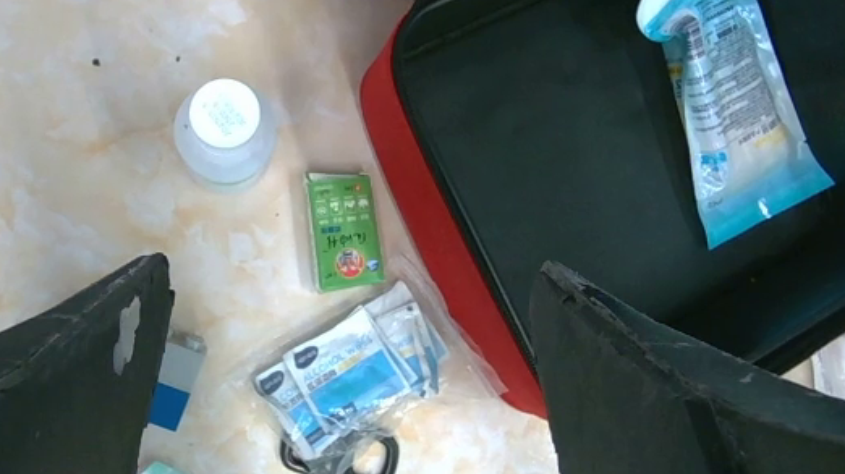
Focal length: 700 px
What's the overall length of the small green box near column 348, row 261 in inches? 2.3 inches
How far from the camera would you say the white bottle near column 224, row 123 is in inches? 11.1 inches
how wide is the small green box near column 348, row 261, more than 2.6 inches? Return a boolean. false
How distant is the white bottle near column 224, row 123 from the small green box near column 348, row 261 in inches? 4.6 inches
